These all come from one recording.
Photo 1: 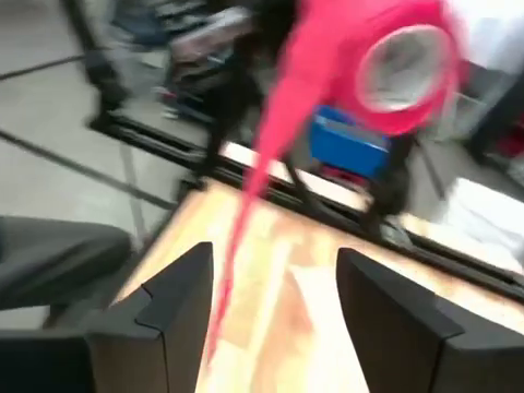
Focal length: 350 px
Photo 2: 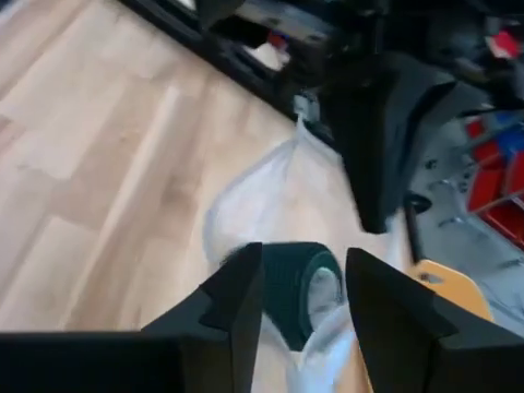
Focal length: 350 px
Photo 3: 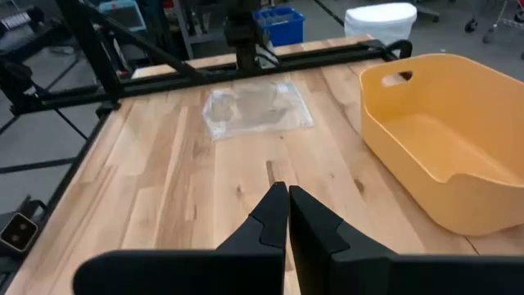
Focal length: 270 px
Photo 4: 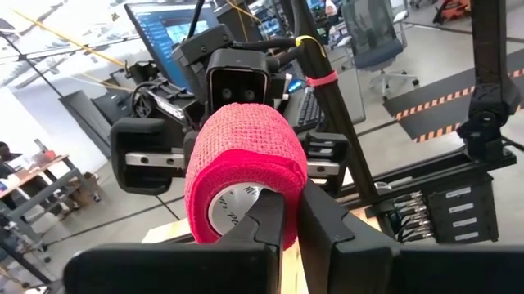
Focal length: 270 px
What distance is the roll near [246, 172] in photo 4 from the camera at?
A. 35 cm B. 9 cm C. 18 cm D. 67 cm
B.
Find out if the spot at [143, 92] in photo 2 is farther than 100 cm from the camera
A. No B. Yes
A.
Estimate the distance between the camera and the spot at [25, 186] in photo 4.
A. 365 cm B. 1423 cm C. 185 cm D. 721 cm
A.
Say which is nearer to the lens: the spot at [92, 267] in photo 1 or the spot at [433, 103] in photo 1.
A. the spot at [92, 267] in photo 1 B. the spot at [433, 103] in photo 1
B.
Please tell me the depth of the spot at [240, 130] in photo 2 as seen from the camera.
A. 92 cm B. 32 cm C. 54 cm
C.
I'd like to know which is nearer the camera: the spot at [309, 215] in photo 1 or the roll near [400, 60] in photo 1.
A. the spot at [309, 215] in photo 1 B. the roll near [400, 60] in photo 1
B.
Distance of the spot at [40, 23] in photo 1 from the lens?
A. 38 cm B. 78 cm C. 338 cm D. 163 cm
C.
